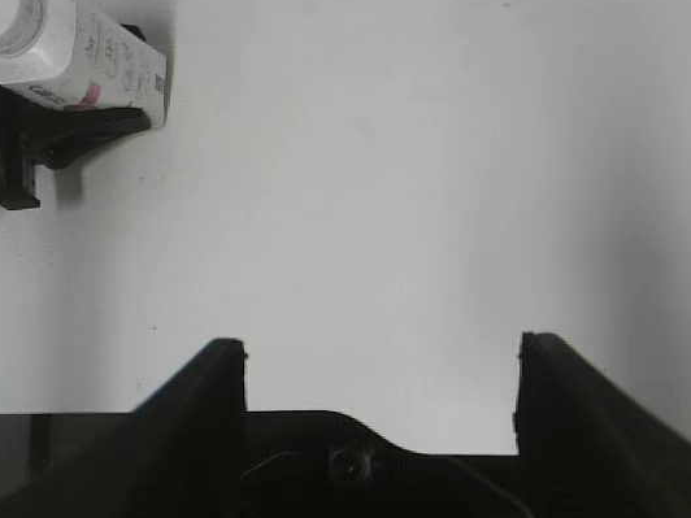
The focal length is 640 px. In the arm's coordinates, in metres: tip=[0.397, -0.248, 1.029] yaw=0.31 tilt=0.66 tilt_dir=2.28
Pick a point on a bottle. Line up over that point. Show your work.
Bottle: pixel (82, 51)
Where the gripper would land: (503, 366)
Error right in the image ≈ -0.221 m
Error up in the image ≈ 0.178 m
Image right, in the arm's axes = (cos(yaw), sin(yaw)) = (cos(0.31), sin(0.31)) = (0.952, 0.305)
Image up, in the arm's axes = (-sin(yaw), cos(yaw)) = (-0.305, 0.952)
Move = error right · image right + error up · image up = -0.221 · (0.952, 0.305) + 0.178 · (-0.305, 0.952) = (-0.265, 0.102) m
Target = tip + move = (0.397, -0.248) + (-0.265, 0.102) = (0.132, -0.146) m
Length of the move = √((-0.265)² + 0.102²) = 0.284 m
Lined up already (within 0.02 m)? 0.284 ≥ 0.02, so no
